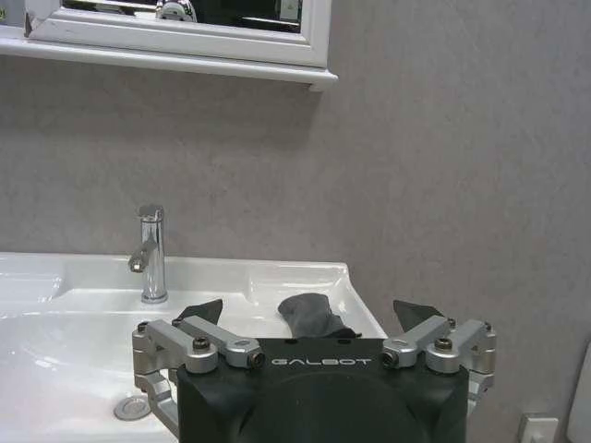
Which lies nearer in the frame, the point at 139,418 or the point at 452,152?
the point at 139,418

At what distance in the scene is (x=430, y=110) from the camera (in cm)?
75.6

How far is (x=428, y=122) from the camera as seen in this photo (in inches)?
29.97

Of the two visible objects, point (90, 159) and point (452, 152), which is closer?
point (90, 159)

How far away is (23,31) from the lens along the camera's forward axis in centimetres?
56.0

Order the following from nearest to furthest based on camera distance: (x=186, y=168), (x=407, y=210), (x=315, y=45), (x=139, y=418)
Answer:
(x=139, y=418) < (x=315, y=45) < (x=186, y=168) < (x=407, y=210)

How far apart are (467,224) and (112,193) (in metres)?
0.779

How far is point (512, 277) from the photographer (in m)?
0.868

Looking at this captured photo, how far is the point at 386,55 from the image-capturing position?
721mm

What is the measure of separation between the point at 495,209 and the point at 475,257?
0.123 m

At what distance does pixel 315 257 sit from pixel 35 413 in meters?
0.553

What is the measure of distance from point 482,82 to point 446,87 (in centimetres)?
8.2

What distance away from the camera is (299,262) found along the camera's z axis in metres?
0.791

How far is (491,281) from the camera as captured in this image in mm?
865

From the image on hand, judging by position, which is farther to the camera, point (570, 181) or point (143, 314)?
point (570, 181)

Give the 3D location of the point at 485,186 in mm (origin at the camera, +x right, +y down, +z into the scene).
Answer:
(440, -86, 809)

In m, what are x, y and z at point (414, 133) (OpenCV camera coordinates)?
(0.262, -0.195, 0.763)

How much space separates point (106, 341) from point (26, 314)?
146 millimetres

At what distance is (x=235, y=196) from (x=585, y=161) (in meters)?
0.805

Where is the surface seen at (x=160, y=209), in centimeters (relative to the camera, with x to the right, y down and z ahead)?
(-24.1, -2.9, 65.9)

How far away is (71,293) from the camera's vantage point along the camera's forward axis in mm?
707

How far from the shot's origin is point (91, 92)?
0.675 m

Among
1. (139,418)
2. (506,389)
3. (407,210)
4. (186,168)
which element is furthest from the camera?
(506,389)
